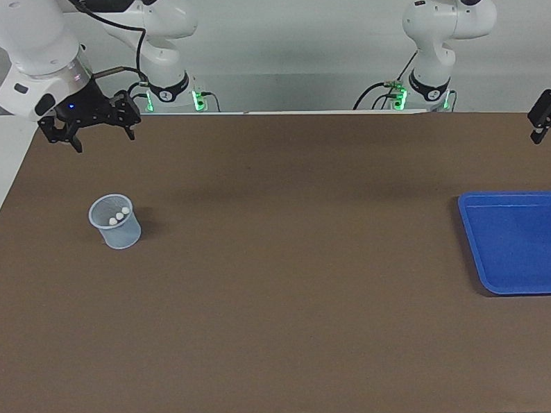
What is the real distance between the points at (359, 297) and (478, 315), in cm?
25.2
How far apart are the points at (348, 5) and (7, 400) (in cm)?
159.2
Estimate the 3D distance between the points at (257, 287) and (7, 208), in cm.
65.0
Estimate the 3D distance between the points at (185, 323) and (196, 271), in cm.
11.7
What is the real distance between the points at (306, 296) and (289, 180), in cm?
31.7
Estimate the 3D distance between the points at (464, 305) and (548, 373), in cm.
19.3
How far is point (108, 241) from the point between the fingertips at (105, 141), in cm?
29.8
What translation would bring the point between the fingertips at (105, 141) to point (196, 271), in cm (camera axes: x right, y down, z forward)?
11.6, 26.7, 18.5
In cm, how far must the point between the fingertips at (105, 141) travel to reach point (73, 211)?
36.0
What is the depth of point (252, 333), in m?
0.87
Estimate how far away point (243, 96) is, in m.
2.00
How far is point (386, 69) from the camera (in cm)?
189.8
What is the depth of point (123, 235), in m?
0.97
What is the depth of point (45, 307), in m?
0.90
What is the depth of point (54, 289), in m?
0.92
